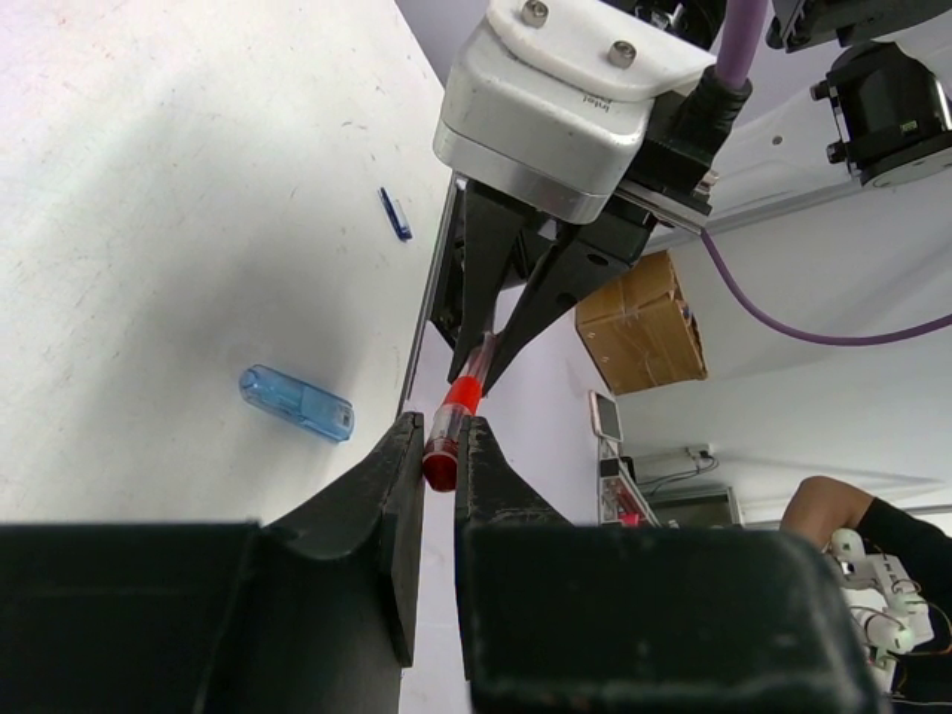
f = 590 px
### Hey, how wide's the blue pen at (275, 393), in centimeters? Answer in a sentence.
The width across the blue pen at (275, 393) works out to 2.4 cm.

### At what distance from the camera does the blue pen at (275, 393) appear, in centimeters? Answer in a sentence.
The distance from the camera to the blue pen at (275, 393) is 32.7 cm.

